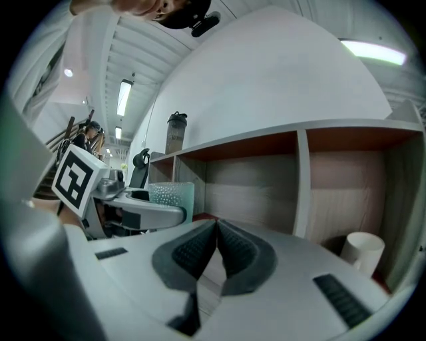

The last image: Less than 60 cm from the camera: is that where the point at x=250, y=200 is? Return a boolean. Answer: true
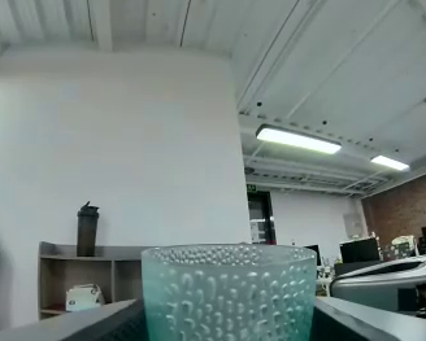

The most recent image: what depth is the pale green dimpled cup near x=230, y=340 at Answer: ~6.5 cm
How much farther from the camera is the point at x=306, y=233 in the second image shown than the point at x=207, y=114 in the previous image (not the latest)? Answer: 337.3 cm
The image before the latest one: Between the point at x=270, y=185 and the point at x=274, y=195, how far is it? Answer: ~2.5 cm
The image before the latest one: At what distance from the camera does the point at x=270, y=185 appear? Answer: ~23.4 cm
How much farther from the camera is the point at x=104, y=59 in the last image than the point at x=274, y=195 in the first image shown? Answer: 105.7 cm
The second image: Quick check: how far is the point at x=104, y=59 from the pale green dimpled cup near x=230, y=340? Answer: ~170.4 cm
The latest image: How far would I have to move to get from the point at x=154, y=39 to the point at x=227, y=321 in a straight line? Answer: ~192.7 cm
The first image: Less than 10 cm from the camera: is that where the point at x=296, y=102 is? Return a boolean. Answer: false
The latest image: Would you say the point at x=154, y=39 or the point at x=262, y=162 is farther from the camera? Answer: the point at x=262, y=162
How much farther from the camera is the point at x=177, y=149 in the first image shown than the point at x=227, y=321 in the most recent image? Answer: 33.8 cm
